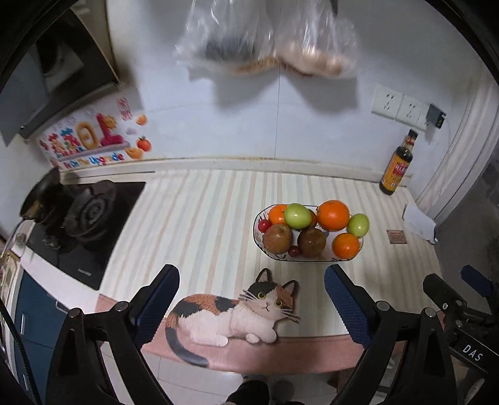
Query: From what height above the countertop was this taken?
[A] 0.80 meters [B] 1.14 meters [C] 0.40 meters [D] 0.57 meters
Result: [C] 0.40 meters
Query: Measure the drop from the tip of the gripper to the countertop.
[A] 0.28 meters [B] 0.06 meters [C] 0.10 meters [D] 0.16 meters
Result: [A] 0.28 meters
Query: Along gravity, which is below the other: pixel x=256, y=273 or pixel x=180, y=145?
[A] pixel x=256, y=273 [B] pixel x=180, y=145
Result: [A] pixel x=256, y=273
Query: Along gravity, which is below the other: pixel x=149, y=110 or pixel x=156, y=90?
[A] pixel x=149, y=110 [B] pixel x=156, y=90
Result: [A] pixel x=149, y=110
